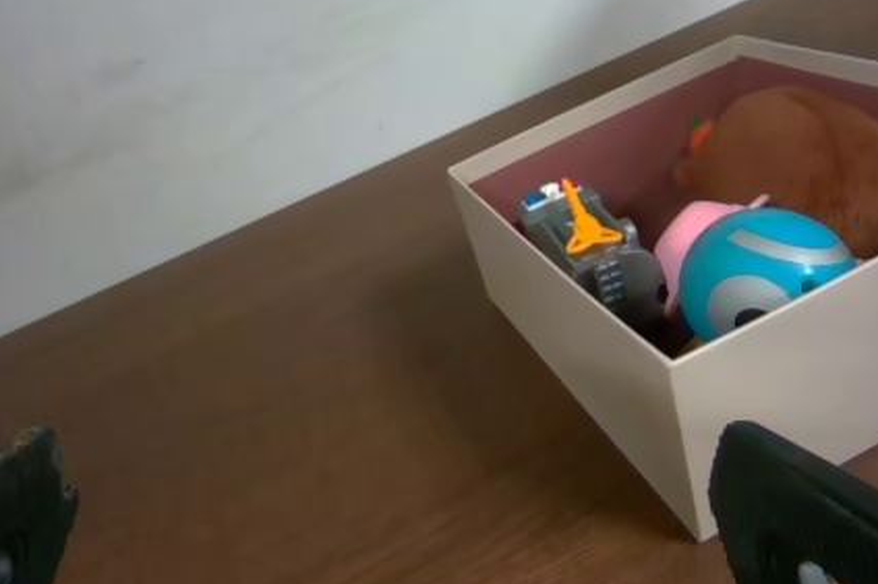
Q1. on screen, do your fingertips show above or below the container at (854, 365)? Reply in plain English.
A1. The fingertips appear below the container at (854, 365) in the 2D image.

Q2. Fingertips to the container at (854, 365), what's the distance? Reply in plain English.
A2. Distance is 20.1 centimetres.

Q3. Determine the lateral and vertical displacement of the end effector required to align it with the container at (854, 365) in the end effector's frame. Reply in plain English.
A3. It's 15.4 centimetres right and 6.9 centimetres down.

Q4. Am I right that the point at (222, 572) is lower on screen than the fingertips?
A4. Yes.

